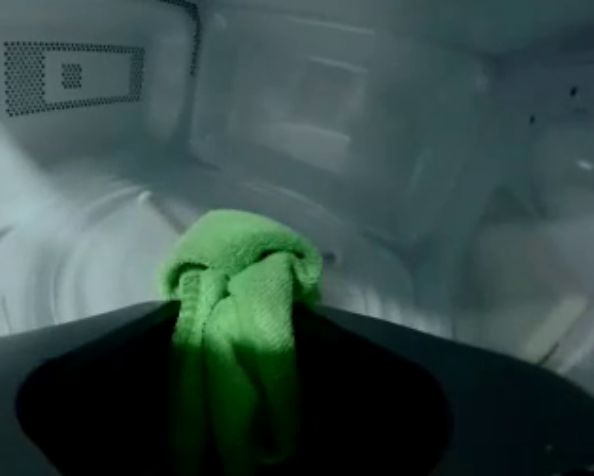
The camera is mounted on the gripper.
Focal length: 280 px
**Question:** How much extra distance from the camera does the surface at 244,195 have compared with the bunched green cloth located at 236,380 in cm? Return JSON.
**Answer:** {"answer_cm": 18.9}

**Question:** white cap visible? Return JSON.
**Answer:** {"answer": false}

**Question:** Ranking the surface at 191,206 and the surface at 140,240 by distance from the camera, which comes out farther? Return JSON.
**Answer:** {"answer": "surface at 191,206"}

